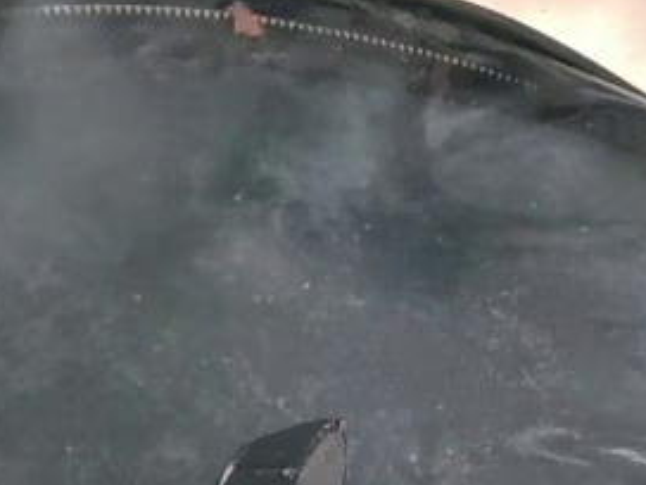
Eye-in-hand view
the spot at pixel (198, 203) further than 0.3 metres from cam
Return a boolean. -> false
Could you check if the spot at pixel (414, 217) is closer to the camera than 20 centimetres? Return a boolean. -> true
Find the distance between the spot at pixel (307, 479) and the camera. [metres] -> 0.086 metres
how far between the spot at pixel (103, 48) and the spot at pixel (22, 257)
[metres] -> 0.043 metres
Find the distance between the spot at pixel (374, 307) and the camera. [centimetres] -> 12.4 centimetres
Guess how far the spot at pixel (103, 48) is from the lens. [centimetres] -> 15.7 centimetres
